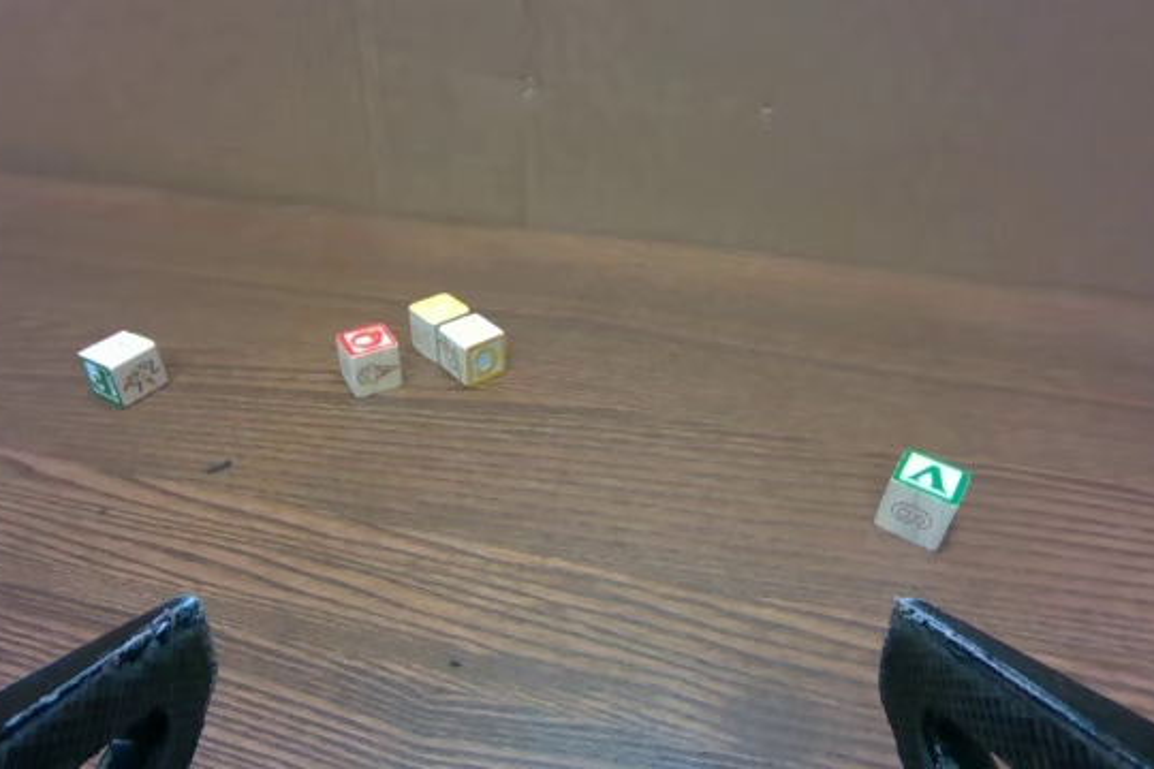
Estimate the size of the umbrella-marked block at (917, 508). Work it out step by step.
Physical size ≈ 3.9 cm
Opposite edges: (905, 536), (940, 460)
Apparent size = √((940 - 905)² + (536 - 460)²) = 84 px
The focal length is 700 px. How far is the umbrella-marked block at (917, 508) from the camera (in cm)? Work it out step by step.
Distance from the camera = focal length × physical size / apparent size = 700 × 3.9 / 84 = 32.5 cm
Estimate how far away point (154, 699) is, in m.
0.081
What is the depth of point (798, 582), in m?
0.305
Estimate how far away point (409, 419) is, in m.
0.397
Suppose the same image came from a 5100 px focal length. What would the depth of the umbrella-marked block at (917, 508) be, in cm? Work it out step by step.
Distance from the camera = focal length × physical size / apparent size = 5100 × 3.9 / 84 = 236.8 cm
